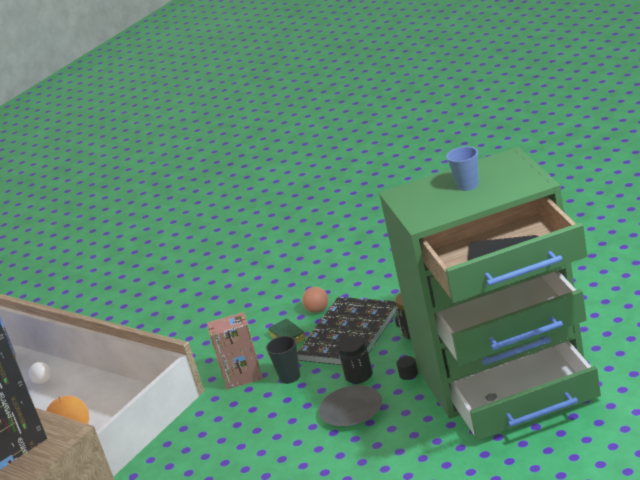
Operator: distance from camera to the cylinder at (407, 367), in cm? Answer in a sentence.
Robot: In camera coordinates, the cylinder at (407, 367) has a depth of 300 centimeters.
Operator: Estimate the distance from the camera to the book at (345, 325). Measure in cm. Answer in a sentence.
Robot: The estimated depth of the book at (345, 325) from the camera is 324 centimeters.
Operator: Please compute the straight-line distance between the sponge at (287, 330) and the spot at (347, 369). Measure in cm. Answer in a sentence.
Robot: The distance separating the sponge at (287, 330) and the spot at (347, 369) is roughly 28 centimeters.
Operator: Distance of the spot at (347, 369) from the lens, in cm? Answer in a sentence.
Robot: As far as I can tell, the spot at (347, 369) is 303 centimeters from the camera.
